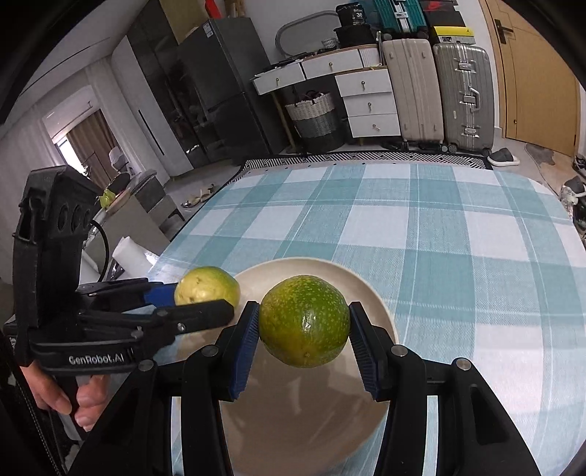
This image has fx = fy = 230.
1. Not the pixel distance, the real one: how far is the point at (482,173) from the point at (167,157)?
I'd say 366.3 cm.
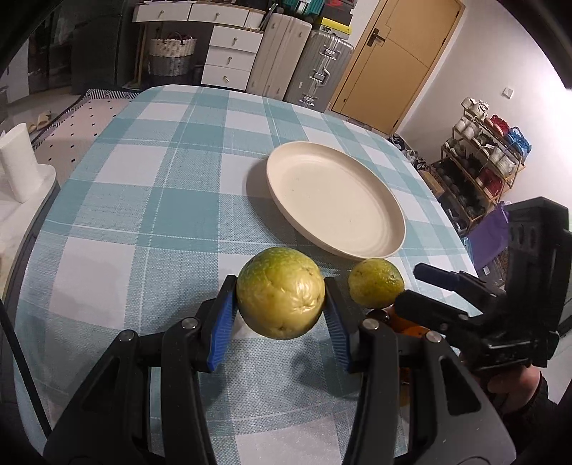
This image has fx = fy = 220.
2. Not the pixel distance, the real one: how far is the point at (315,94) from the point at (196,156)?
I'd say 173.6 cm.
